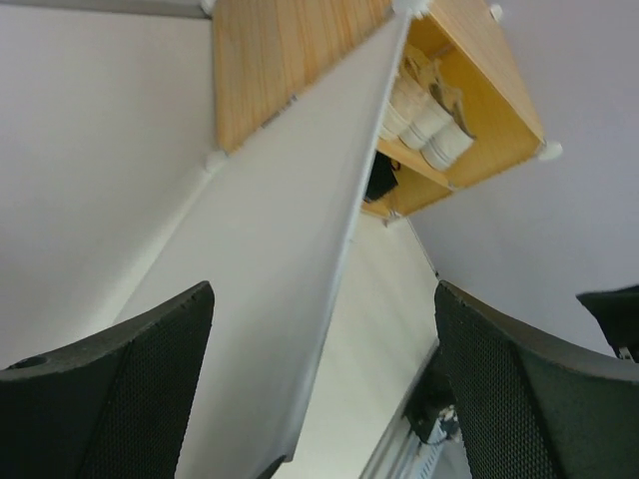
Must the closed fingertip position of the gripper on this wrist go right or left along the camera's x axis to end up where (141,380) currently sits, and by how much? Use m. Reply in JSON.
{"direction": "left", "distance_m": 0.042}

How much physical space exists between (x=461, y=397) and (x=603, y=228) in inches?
32.68

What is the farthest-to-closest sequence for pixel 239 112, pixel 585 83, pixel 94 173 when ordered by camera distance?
pixel 585 83 > pixel 239 112 > pixel 94 173

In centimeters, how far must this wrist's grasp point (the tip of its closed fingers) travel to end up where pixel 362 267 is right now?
57.1

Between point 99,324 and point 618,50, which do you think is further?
point 618,50

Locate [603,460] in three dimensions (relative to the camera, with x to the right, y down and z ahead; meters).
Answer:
(0.044, 0.035, 0.062)

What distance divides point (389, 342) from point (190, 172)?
0.45 meters

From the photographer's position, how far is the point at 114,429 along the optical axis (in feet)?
0.26

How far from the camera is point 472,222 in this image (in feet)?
2.92

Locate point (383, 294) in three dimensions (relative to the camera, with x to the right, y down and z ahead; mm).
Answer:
(110, 101, 736)

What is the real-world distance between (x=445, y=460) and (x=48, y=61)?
83.6cm

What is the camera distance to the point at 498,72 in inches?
20.93

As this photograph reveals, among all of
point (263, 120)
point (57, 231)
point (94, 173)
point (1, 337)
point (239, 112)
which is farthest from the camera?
point (239, 112)

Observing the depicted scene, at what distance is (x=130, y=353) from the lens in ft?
0.28

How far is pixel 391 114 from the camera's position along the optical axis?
0.56 m

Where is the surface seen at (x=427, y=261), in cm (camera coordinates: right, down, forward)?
(23.7, 4.8, 90.4)

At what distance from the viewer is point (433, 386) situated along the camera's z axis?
704mm

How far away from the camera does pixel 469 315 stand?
0.11 m

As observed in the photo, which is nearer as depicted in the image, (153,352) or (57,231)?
(153,352)

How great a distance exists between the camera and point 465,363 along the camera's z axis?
11.5 centimetres

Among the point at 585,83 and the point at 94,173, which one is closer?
the point at 94,173

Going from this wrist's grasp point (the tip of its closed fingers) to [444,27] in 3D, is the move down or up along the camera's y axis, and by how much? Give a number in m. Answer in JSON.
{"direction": "up", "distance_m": 0.230}

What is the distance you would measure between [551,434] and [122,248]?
428 millimetres

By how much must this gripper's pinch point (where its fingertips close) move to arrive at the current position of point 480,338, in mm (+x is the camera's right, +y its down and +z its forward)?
(43, 7, -46)

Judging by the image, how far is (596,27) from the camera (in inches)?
26.08

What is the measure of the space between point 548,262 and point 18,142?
92.3 cm

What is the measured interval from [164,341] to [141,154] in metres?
0.42
